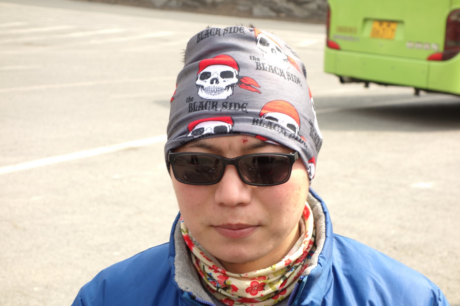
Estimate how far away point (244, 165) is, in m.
1.135
